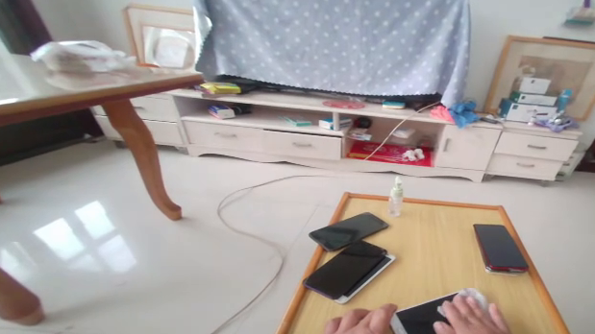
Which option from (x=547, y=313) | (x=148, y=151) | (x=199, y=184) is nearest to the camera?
(x=547, y=313)

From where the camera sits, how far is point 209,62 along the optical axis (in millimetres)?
2103

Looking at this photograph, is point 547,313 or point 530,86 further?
point 530,86

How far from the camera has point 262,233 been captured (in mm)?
1413

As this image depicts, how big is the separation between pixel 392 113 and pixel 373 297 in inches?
56.32

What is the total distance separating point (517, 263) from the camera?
1.502ft

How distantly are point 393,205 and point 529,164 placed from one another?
4.854ft

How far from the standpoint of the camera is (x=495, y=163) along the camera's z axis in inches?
63.60

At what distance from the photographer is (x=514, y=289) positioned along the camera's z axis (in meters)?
0.434

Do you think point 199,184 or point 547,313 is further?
point 199,184

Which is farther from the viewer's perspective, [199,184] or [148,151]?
[199,184]

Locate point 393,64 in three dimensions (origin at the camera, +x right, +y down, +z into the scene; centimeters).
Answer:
(51.7, -75.2, 165.1)

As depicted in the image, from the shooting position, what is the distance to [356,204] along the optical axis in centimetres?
74.7

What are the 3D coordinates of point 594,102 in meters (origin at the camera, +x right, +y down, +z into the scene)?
(1.886, -0.595, 1.523)

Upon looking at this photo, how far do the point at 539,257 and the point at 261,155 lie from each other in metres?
1.927

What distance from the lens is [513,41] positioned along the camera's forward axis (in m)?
1.570

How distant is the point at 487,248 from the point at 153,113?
2215 mm

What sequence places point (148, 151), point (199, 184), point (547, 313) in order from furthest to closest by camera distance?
point (199, 184) > point (148, 151) > point (547, 313)

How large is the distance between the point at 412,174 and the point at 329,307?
154.3 centimetres

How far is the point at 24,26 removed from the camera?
2465 millimetres

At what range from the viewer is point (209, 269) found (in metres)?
1.309

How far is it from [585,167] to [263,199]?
2187mm

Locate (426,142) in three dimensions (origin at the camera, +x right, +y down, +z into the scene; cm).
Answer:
(88.7, -24.4, 202.7)
